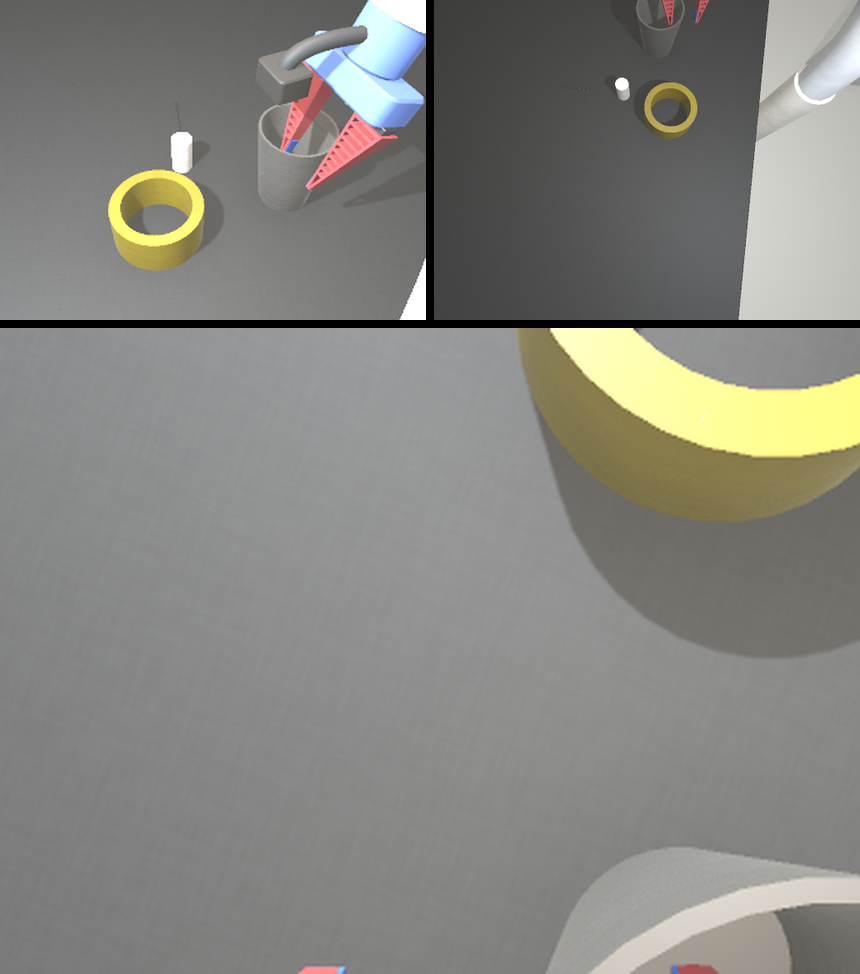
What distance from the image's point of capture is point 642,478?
0.587 feet

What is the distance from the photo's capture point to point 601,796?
0.629 feet

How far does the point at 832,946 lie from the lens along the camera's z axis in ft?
0.497

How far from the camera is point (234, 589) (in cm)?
20.9

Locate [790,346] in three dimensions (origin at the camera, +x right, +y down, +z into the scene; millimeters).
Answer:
(88, -74, 196)

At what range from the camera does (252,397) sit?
21.3 centimetres

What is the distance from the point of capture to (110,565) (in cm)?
21.4

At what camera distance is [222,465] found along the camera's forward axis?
212mm

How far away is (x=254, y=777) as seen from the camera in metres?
0.204

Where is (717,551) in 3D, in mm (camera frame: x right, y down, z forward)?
(70, -25, 193)

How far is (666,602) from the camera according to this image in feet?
0.636

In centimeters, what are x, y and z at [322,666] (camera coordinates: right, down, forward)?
(-2.5, 0.4, 20.4)
